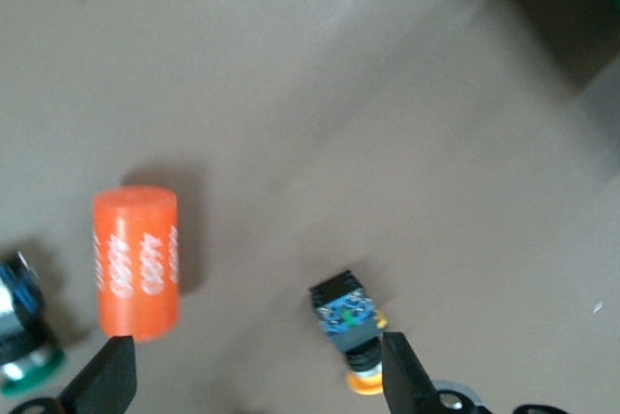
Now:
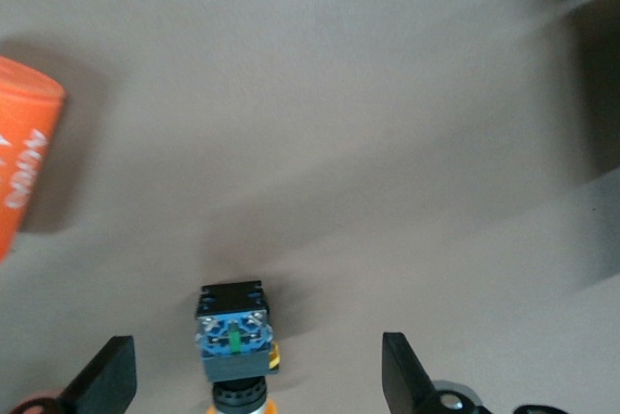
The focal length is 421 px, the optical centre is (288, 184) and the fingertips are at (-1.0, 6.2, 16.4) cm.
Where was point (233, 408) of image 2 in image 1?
[364, 365]
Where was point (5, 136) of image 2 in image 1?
[157, 236]
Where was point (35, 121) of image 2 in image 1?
[168, 220]
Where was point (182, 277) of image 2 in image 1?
[294, 287]
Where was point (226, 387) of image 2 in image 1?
[354, 352]
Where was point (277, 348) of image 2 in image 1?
[380, 313]
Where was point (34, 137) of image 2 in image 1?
[171, 230]
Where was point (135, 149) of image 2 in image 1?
[230, 211]
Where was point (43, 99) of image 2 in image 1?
[167, 205]
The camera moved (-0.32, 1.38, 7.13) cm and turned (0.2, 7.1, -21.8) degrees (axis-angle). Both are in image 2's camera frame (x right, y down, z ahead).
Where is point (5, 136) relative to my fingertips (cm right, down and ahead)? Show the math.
Same point in image 1: (157, 236)
Lens distortion: small
Corrected for the turn = (157, 236) rotated by (-0.2, -7.1, 21.8) degrees = (87, 175)
Disparity in x = 87 - 5 = 82 px
Pixels from centre = 87 - 288 = -201 px
Depth = (focal length * move right - pixels from centre * move ahead) / disparity = (421 * (-0.32) - (-201) * 7.13) / 82 = (-134.72 - (-1433.13)) / 82 = 1298.41 / 82 = 15.8 cm
Right of the camera = (x - centre x) * depth / focal length = (5 - 288) * 15.8 / 421 = -10.6 cm
Down from the camera = (y - centre y) * depth / focal length = (136 - 184) * 15.8 / 421 = -1.8 cm
From the fingertips = (right, down, depth) - fingertips = (-10.6, -1.8, 15.8) - (-1.0, 6.2, 16.4) = (-9.6, -8.0, -0.6) cm
Would the fingertips close on that exact spot? no
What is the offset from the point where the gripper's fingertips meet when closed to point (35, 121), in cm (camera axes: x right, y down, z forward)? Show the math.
Same point in image 1: (168, 220)
Lens distortion: small
Corrected for the turn = (168, 220) rotated by (-0.2, -7.1, 21.8) degrees = (105, 164)
Disparity in x = 105 - 35 = 70 px
Pixels from centre = 105 - 288 = -183 px
Depth = (focal length * move right - pixels from centre * move ahead) / disparity = (421 * (-0.32) - (-183) * 7.13) / 70 = (-134.72 - (-1304.79)) / 70 = 1170.07 / 70 = 16.7 cm
Right of the camera = (x - centre x) * depth / focal length = (35 - 288) * 16.7 / 421 = -10.0 cm
Down from the camera = (y - centre y) * depth / focal length = (121 - 184) * 16.7 / 421 = -2.5 cm
From the fingertips = (right, down, depth) - fingertips = (-10.0, -2.5, 16.7) - (-1.0, 6.2, 16.4) = (-9.0, -8.7, 0.3) cm
Would the fingertips close on that exact spot? no
